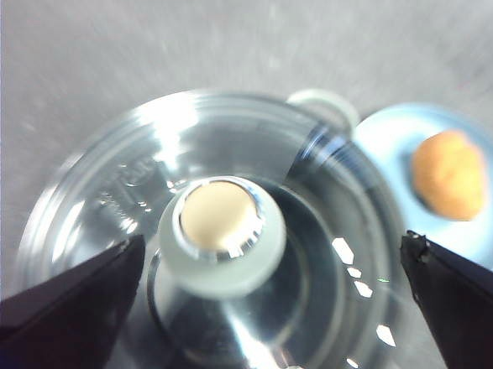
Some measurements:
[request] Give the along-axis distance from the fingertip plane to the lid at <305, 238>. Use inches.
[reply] About 7.4 in
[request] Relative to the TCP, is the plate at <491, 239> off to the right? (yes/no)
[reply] Yes
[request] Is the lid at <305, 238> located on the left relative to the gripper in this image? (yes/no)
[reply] No
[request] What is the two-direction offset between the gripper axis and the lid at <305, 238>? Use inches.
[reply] 1.1 in right, then 4.3 in down
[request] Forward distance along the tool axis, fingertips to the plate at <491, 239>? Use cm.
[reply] About 22.9 cm
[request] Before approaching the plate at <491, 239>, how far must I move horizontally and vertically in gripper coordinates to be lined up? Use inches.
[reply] 8.8 in right, then 5.3 in down
